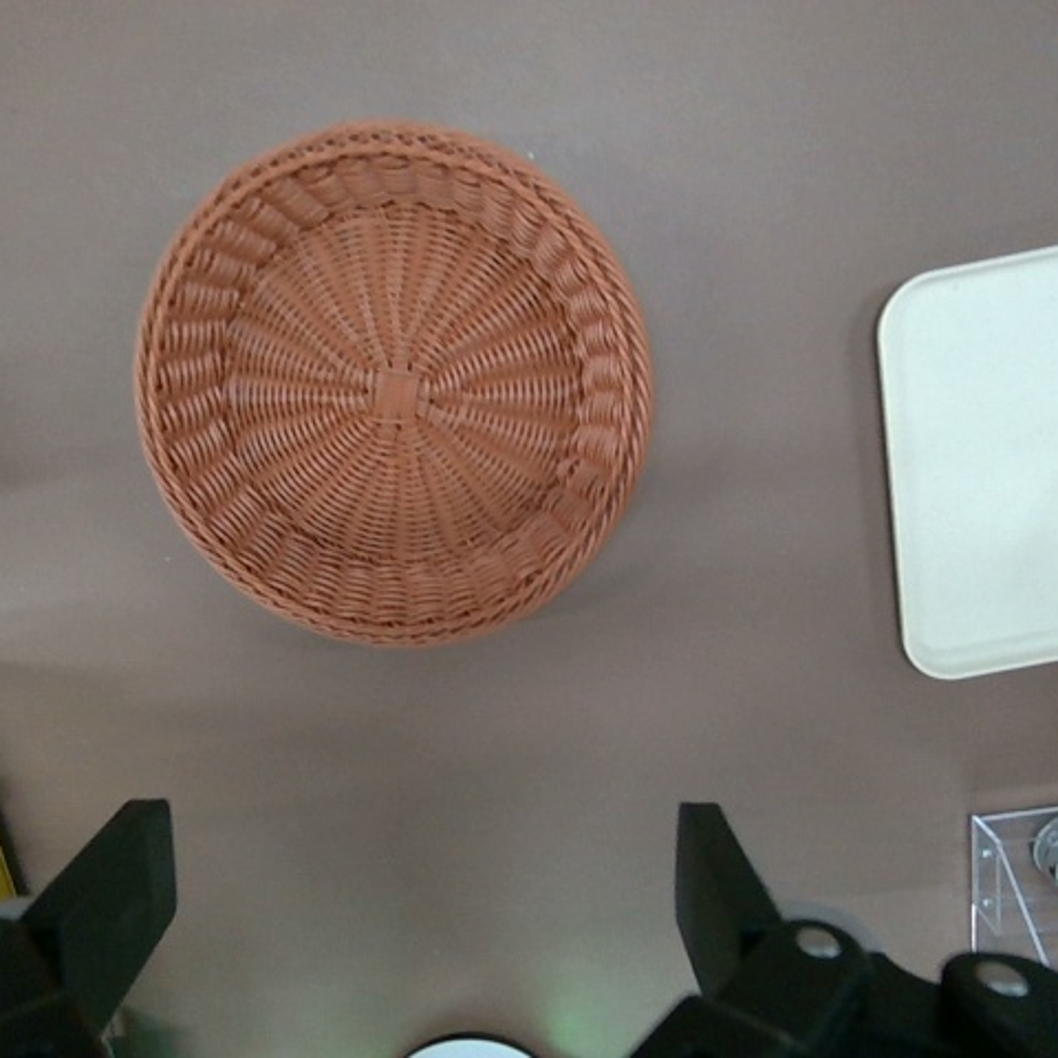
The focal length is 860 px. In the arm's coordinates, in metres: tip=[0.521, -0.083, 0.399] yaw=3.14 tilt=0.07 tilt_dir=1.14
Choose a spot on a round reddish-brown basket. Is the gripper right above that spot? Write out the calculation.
Round reddish-brown basket: at (393, 358)
Going straight down, the gripper lands at: (490, 483)
Gap right in the image ~ -0.057 m
Gap up in the image ~ 0.077 m
Image right, in the arm's axes = (cos(yaw), sin(yaw)) = (cos(3.14), sin(3.14)) = (-1.000, 0.002)
Image up, in the arm's axes = (-sin(yaw), cos(yaw)) = (-0.002, -1.000)
Move = gap right * image right + gap up * image up = -0.057 * (-1.000, 0.002) + 0.077 * (-0.002, -1.000) = (0.057, -0.077) m
Goal = tip + move = (0.521, -0.083) + (0.057, -0.077) = (0.578, -0.160) m
Distance to move = sqrt(0.057**2 + (-0.077)**2) = 0.096 m
Lined up (within 0.02 m)? 0.096 >= 0.02, so no
